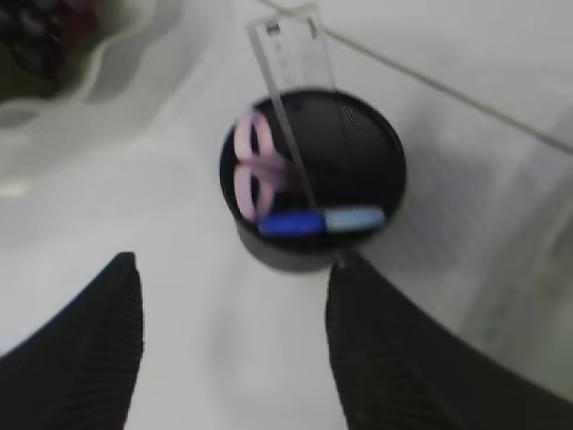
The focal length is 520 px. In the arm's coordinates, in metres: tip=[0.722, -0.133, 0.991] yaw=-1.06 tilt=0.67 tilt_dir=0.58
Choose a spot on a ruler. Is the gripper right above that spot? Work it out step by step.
Ruler: at (285, 64)
Where the gripper would land: (244, 278)
Error right in the image ≈ 0.022 m
Error up in the image ≈ 0.088 m
Image right, in the arm's axes = (cos(yaw), sin(yaw)) = (cos(-1.06), sin(-1.06)) = (0.489, -0.872)
Image up, in the arm's axes = (-sin(yaw), cos(yaw)) = (0.872, 0.489)
Move = error right × image right + error up × image up = 0.022 × (0.489, -0.872) + 0.088 × (0.872, 0.489) = (0.087, 0.024) m
New position = tip + move = (0.722, -0.133) + (0.087, 0.024) = (0.809, -0.109) m
Distance to move = √(0.087² + 0.024²) = 0.090 m
Lined up (within 0.02 m)? 0.090 ≥ 0.02, so no
